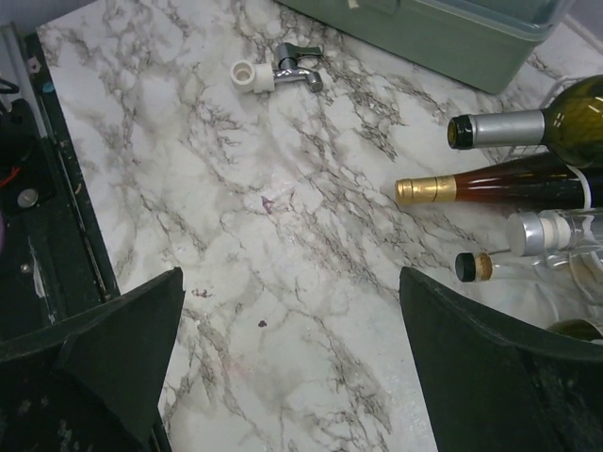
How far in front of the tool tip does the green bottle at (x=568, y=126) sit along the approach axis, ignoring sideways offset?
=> About 16.3 cm.
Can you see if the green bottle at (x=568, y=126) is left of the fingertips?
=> No
